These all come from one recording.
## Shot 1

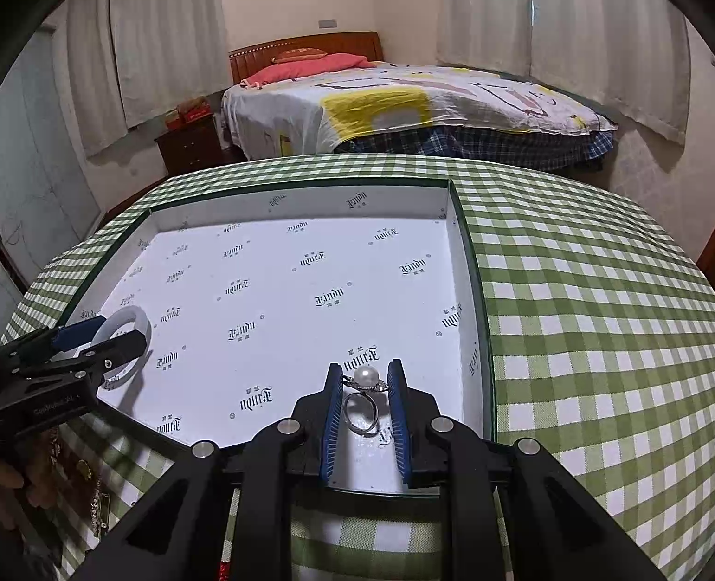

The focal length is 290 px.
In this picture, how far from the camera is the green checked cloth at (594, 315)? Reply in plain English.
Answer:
15 cm or so.
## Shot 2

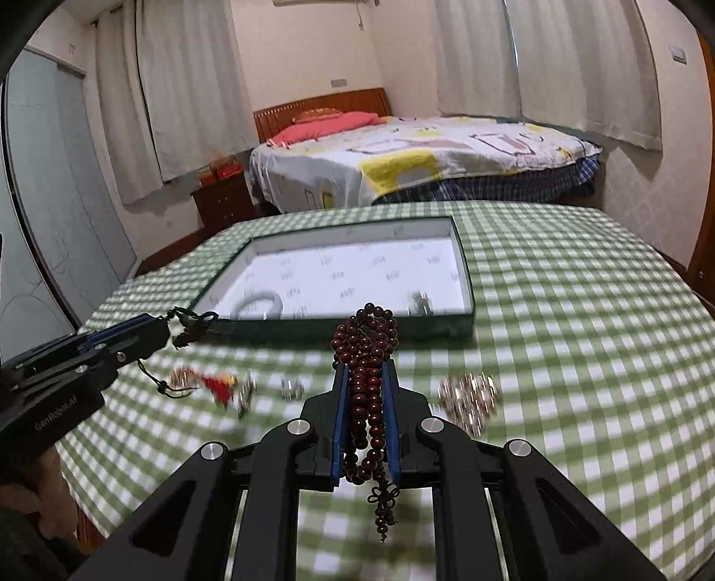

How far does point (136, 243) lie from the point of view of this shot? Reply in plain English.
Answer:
It's 208 cm away.
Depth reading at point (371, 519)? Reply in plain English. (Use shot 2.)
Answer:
Maybe 13 cm.
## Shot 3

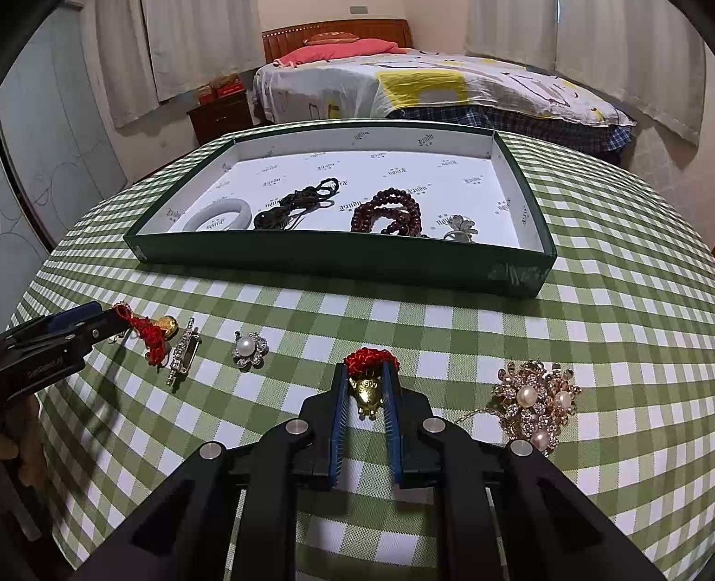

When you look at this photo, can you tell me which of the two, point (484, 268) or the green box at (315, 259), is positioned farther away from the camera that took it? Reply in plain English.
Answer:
That's the green box at (315, 259).
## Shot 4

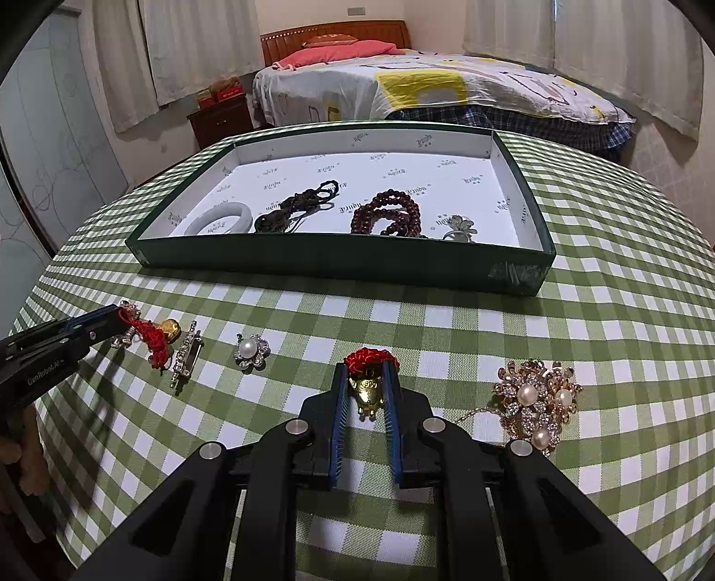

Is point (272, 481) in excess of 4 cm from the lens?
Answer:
yep
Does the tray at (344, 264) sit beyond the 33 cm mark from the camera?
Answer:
nope
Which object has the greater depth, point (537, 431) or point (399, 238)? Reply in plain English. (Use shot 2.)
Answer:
The more distant is point (399, 238).
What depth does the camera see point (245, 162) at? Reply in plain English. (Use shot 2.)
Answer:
The depth is 225 cm.
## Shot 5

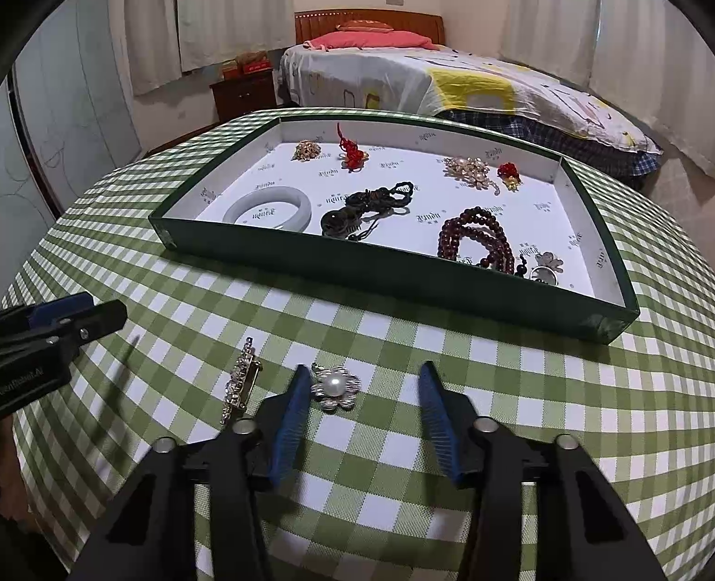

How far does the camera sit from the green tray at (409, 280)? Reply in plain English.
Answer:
It's roughly 14 cm from the lens.
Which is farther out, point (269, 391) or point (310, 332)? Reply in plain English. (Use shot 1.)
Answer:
My answer is point (310, 332).
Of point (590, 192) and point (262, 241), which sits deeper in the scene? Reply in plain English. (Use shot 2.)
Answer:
Looks like point (590, 192).
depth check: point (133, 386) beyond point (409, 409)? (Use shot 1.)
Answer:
yep
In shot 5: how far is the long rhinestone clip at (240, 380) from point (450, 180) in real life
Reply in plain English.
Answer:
Just about 23 cm.
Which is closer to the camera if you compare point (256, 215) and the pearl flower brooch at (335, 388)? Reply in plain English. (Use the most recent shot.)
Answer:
That would be the pearl flower brooch at (335, 388).
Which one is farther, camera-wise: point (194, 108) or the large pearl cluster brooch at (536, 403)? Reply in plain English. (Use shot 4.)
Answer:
The more distant is point (194, 108).
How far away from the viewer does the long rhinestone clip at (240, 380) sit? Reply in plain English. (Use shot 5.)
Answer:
Maybe 12 cm.
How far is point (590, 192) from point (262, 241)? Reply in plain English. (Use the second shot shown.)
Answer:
Just about 171 cm.
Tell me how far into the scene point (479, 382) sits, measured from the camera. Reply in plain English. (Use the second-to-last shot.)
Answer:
Looks like 12 cm.
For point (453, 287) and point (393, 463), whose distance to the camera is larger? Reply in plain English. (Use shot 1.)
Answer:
point (453, 287)
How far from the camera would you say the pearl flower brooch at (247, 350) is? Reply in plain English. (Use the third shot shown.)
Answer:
Around 14 cm.
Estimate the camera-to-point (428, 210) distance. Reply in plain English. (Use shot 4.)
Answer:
Roughly 21 cm.
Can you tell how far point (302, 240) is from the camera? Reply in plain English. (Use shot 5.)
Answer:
Point (302, 240) sits about 14 cm away.
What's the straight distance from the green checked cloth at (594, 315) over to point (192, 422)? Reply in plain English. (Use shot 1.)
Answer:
Estimated: 26 cm.
